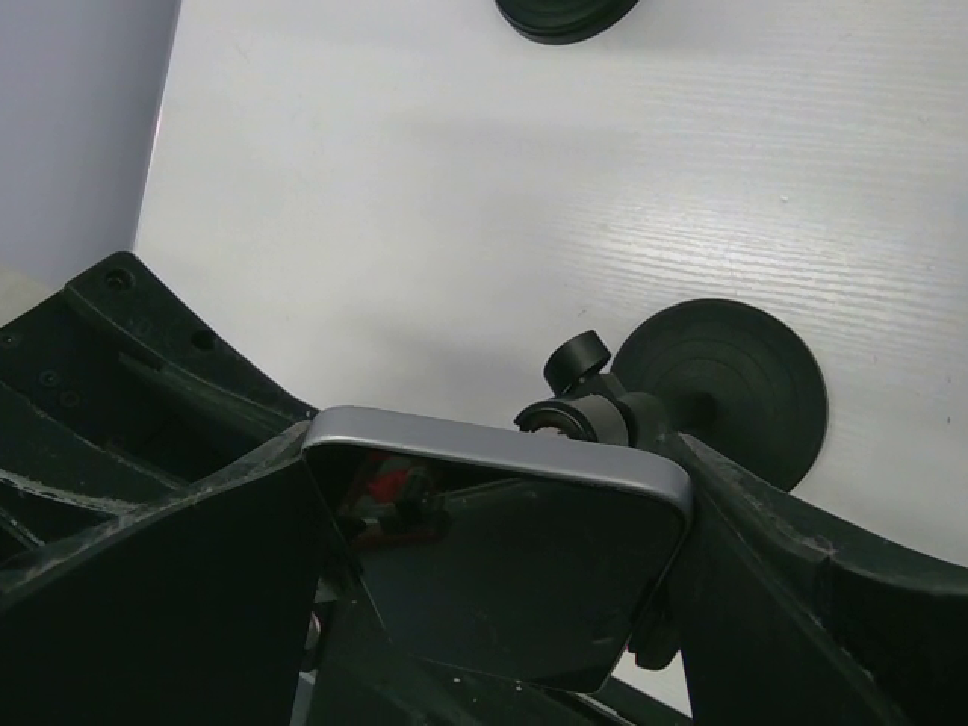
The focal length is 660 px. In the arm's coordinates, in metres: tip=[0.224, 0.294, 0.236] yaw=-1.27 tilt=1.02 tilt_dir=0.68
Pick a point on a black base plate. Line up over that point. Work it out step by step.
Black base plate: pixel (713, 356)
Spot straight below the gripper: (495, 439)
Gap right in the image ≈ -0.002 m
Gap up in the image ≈ 0.029 m
Image right, in the arm's axes = (cos(yaw), sin(yaw)) = (cos(-1.27), sin(-1.27)) = (0.296, -0.955)
Image up, in the arm's axes = (-sin(yaw), cos(yaw)) = (0.955, 0.296)
Move = gap right × image right + gap up × image up = -0.002 × (0.296, -0.955) + 0.029 × (0.955, 0.296) = (0.027, 0.010) m
Goal = tip + move = (0.224, 0.294) + (0.027, 0.010) = (0.251, 0.304) m
Length of the move = √(0.027² + 0.010²) = 0.029 m
Lined up before moving (within 0.02 m)? 0.029 ≥ 0.02, so no
